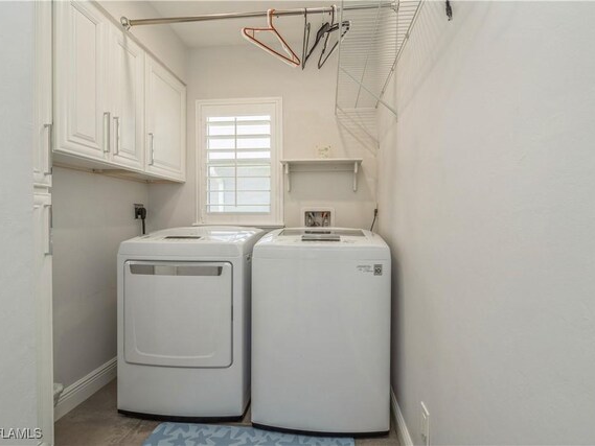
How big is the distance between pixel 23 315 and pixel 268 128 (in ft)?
6.62

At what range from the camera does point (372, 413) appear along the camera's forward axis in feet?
4.38

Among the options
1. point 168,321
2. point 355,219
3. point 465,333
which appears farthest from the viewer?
point 355,219

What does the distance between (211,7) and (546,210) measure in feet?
7.85

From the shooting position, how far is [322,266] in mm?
1341

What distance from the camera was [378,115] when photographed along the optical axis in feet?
7.05

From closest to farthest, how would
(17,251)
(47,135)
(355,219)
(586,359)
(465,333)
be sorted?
(586,359) < (17,251) < (465,333) < (47,135) < (355,219)

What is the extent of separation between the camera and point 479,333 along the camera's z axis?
661mm

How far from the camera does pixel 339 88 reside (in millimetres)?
2187

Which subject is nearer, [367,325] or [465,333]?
[465,333]

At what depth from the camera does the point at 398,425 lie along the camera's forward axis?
1.36 metres

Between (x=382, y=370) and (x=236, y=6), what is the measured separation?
253 cm

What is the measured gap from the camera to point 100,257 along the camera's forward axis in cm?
183

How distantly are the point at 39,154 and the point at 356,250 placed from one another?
1.45m

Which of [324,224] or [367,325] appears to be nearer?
[367,325]

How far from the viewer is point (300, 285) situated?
135 centimetres

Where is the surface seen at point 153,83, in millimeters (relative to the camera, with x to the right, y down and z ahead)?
(-1013, -987, 1909)

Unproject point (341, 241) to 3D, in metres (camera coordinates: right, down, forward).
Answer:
(0.24, 0.10, 1.46)

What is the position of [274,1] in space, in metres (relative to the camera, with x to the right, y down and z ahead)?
(-0.16, -1.54, 1.86)

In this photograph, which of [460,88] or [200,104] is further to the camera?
[200,104]

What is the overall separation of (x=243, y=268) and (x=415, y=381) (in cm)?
98

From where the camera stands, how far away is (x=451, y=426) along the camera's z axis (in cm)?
80

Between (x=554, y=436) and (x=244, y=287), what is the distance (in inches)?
50.0
